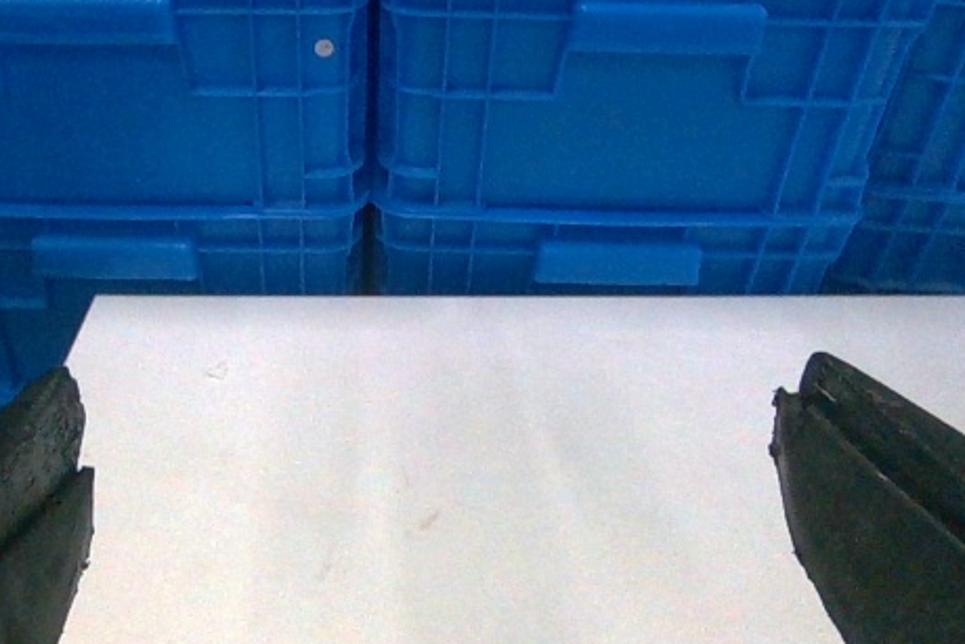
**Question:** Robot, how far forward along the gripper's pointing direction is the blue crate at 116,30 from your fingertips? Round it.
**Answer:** ~14 in

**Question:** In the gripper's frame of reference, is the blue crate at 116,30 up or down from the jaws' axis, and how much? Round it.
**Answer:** down by 3 in

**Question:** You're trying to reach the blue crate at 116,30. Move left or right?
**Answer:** left

